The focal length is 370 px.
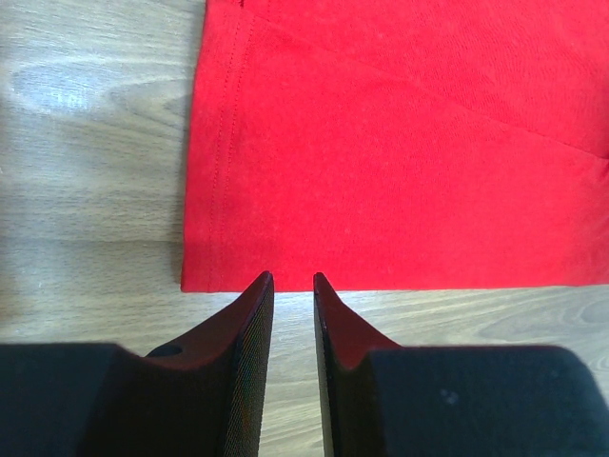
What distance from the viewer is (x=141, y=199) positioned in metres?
0.176

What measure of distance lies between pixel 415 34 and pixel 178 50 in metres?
0.138

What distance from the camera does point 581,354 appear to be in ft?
1.338

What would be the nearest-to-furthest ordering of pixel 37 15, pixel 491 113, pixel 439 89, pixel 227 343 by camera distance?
pixel 227 343 → pixel 37 15 → pixel 439 89 → pixel 491 113

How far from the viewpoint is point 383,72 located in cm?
21.6

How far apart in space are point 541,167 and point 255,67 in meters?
0.247

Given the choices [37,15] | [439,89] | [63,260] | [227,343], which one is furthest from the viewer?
[439,89]

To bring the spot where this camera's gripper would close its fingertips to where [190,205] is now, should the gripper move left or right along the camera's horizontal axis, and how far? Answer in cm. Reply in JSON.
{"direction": "left", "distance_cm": 5.1}

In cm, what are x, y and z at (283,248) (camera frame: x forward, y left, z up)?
(21.2, 1.4, -0.9)

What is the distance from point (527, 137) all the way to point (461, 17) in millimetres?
109

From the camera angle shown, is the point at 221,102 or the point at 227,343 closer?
the point at 227,343

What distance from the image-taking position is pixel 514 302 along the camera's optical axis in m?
0.328

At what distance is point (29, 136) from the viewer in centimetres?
15.1

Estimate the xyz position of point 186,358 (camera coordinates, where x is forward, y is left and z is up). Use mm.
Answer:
(67, 22, -23)

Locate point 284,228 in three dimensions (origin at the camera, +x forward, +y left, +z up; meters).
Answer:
(0.210, 0.013, 0.003)

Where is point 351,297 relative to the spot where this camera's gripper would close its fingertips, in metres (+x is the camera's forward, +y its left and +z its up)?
(0.096, -0.036, -0.024)

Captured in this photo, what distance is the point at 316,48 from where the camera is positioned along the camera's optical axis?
0.195m

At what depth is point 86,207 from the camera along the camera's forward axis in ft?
0.545

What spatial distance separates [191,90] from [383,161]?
0.118m

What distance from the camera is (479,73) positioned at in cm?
24.9

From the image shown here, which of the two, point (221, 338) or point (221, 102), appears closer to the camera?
point (221, 338)

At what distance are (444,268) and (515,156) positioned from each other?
0.102m

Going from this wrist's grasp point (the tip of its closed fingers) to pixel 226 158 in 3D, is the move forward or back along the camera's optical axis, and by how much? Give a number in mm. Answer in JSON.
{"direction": "forward", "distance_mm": 37}

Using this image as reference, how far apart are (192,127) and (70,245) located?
77 mm

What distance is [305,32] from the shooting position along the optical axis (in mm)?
191

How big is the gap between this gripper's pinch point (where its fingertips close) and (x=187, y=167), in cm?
7.8

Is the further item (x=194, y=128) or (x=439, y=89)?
(x=439, y=89)
